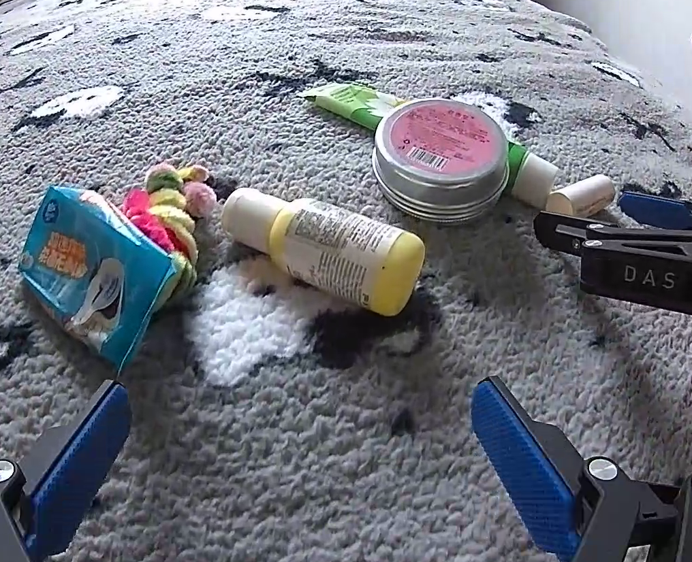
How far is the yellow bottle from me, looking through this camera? About 0.147 meters.
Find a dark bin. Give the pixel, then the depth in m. Dark bin not visible.
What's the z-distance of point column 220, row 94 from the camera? About 0.257 meters.
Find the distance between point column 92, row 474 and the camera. About 0.078 meters.
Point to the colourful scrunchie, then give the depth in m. column 166, row 207, 0.157 meters
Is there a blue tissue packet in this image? Yep.
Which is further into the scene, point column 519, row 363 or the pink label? The pink label.
